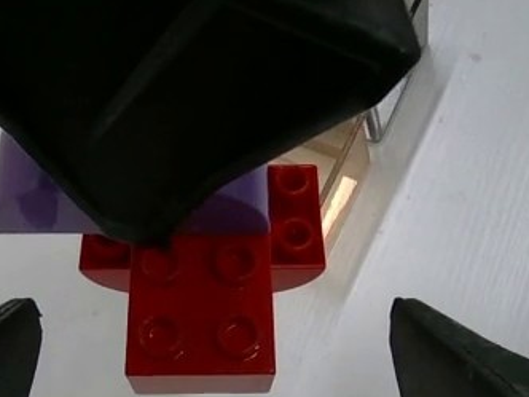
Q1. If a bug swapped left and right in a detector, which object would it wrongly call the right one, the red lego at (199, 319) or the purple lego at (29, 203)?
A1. The purple lego.

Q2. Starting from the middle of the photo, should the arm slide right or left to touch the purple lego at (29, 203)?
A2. Left.

